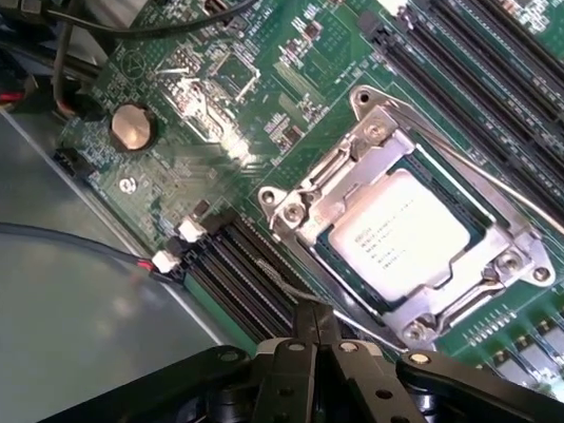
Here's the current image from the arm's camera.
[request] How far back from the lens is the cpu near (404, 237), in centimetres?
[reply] 16.0
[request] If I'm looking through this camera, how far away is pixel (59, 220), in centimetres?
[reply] 17.9
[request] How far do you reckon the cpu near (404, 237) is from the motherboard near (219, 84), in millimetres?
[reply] 98
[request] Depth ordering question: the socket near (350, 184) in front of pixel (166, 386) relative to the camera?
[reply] No
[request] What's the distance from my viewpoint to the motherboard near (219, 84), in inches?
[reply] 6.9
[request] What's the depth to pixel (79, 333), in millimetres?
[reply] 164
